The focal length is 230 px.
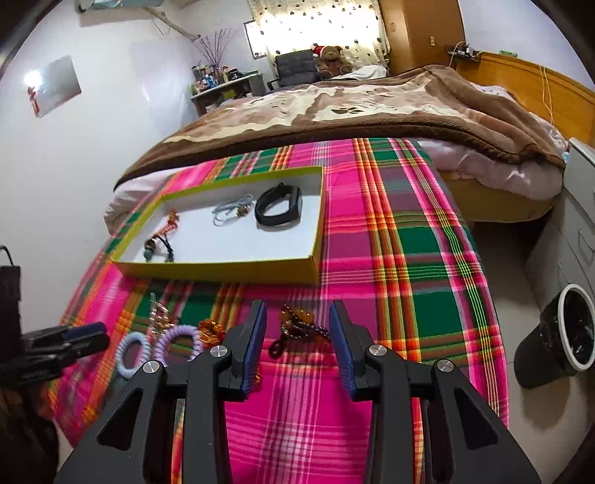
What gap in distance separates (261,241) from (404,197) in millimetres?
172

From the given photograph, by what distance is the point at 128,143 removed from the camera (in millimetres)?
1270

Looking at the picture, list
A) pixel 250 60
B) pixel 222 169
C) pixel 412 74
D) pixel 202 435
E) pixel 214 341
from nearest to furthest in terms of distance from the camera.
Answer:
1. pixel 202 435
2. pixel 214 341
3. pixel 222 169
4. pixel 412 74
5. pixel 250 60

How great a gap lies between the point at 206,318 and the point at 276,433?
11.7cm

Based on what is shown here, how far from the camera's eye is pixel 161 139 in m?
1.630

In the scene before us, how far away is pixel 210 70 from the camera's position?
1935 millimetres

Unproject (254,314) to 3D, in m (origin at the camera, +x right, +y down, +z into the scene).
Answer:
(-0.019, 0.030, 0.104)

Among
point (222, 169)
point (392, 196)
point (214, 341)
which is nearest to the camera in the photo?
point (214, 341)

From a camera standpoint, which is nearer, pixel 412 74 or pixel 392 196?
pixel 392 196

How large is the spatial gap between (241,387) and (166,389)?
2.8cm

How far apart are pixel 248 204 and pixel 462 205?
1.869ft

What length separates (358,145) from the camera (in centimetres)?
35.6

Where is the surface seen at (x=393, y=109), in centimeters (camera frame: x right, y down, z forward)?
(39.5, -56.8, 74.1)

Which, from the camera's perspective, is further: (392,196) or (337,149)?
(337,149)

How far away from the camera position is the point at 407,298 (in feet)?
0.531

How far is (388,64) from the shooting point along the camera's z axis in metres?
1.700

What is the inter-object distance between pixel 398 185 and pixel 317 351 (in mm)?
220

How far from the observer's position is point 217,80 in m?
1.993

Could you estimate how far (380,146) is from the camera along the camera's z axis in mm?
340

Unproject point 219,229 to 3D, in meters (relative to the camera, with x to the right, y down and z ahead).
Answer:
(-0.095, -0.026, 0.274)

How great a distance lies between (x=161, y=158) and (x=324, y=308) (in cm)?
78.3

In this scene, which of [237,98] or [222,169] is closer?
[222,169]

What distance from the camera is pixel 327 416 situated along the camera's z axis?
117mm
